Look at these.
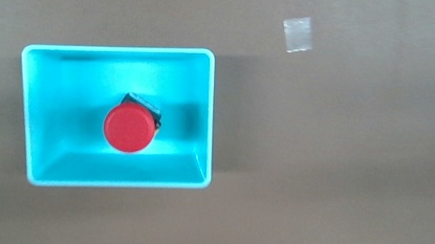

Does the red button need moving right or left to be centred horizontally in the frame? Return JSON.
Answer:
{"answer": "right"}
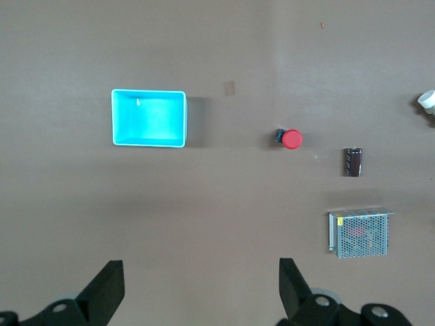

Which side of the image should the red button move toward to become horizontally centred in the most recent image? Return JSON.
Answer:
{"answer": "left"}
